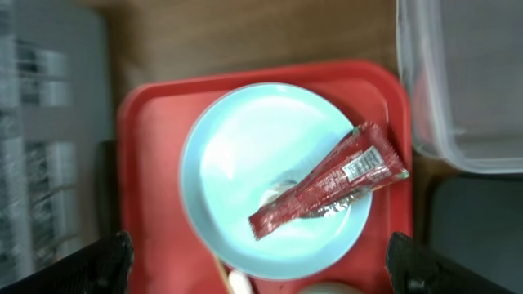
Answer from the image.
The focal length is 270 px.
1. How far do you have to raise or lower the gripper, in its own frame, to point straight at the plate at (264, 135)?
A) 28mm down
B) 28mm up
A)
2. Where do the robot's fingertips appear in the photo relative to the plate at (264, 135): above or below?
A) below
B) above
A)
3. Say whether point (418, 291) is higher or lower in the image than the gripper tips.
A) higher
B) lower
B)
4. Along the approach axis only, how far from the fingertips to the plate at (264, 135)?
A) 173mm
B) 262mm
A)
